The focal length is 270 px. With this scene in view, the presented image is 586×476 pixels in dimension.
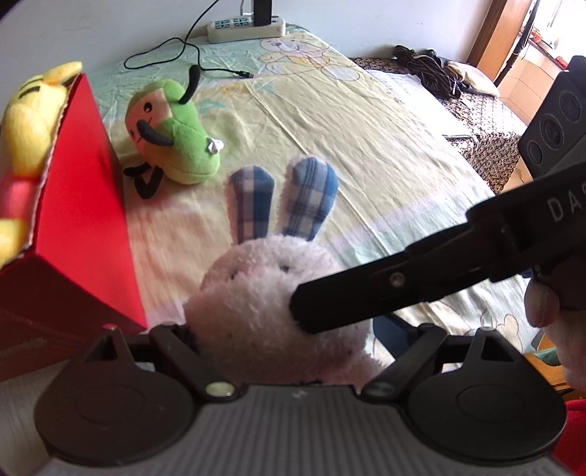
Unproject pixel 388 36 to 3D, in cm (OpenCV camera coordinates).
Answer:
(29.0, -69.4, 68.5)

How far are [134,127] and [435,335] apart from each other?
28.7cm

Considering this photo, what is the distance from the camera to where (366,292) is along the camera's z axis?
0.088 meters

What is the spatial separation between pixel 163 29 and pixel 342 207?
1.901 ft

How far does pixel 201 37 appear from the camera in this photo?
459 mm

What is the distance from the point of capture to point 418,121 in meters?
0.355

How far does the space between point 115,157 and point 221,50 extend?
34.7 centimetres

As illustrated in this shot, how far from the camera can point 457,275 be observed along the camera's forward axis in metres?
0.064

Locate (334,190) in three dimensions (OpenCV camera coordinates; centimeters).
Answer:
(1.7, -2.8, 14.4)

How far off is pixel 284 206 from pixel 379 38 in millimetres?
895

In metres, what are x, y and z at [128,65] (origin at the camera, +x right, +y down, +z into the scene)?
(-0.360, -0.370, 0.389)

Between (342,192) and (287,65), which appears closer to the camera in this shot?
(342,192)

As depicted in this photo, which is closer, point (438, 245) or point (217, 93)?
point (438, 245)

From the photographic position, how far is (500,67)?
940 mm

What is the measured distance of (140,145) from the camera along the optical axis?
21.8 centimetres

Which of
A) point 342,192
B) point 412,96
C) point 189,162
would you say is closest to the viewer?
point 189,162

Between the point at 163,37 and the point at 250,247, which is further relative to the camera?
the point at 163,37

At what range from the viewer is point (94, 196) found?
0.494 ft

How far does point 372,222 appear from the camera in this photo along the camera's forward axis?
0.252 metres

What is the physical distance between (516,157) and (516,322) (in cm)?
101.5

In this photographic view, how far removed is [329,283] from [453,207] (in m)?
0.247

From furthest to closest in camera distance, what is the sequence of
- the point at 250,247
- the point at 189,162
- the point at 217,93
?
the point at 217,93 → the point at 189,162 → the point at 250,247

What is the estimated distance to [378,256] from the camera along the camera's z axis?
234 mm
